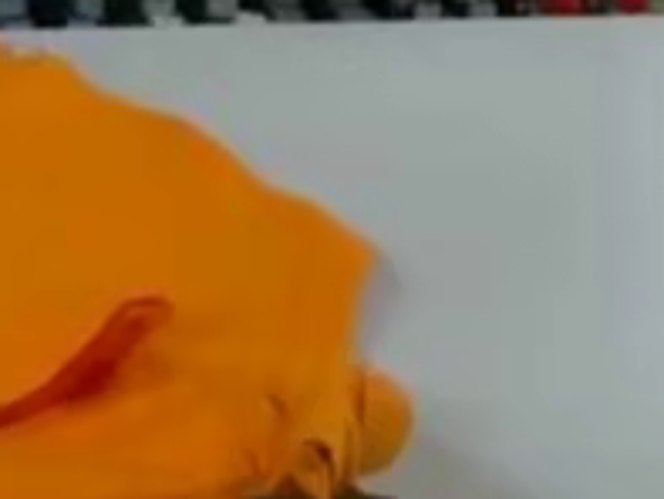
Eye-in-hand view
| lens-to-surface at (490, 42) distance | 557 millimeters |
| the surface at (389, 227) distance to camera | 400 millimeters |
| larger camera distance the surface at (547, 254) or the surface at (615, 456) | the surface at (547, 254) |
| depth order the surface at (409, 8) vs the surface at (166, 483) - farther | the surface at (409, 8) |
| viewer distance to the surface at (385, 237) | 393 millimeters |
